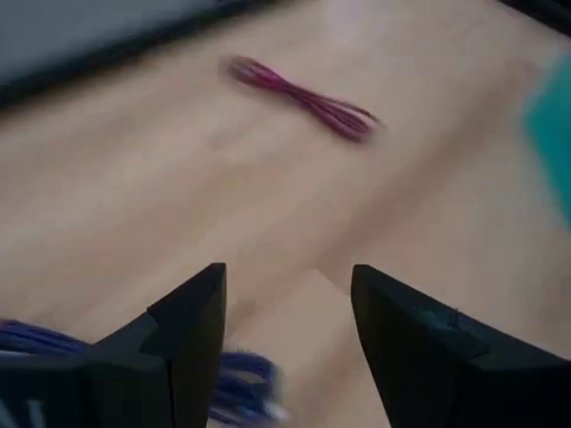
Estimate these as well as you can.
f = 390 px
Q1. As seen in the photo, which lies farther from the camera: the surface at x=283, y=37 or the surface at x=208, y=245?
A1. The surface at x=283, y=37

Q2. Which has the larger depth value, the surface at x=351, y=152 or the surface at x=441, y=277?
A2. The surface at x=351, y=152

Q3. which one closer to camera, the surface at x=85, y=139 or the surface at x=200, y=63?
A3. The surface at x=85, y=139

Q4. How far is the surface at x=535, y=196 from where the picture was taken? A rough figure will do.
A4. Approximately 15 inches

